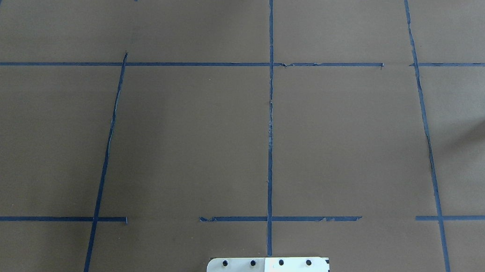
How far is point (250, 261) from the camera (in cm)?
70.7
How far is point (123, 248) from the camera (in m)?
0.732
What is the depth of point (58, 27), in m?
0.931
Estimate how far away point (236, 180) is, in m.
0.787
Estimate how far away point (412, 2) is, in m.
0.976
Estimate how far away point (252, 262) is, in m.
0.706
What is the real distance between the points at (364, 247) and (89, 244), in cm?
62.0
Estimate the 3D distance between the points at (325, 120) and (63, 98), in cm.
68.9
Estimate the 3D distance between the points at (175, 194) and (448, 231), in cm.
64.1
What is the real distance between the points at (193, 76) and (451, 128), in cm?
69.3
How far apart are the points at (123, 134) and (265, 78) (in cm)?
39.1
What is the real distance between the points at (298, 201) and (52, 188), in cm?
58.6
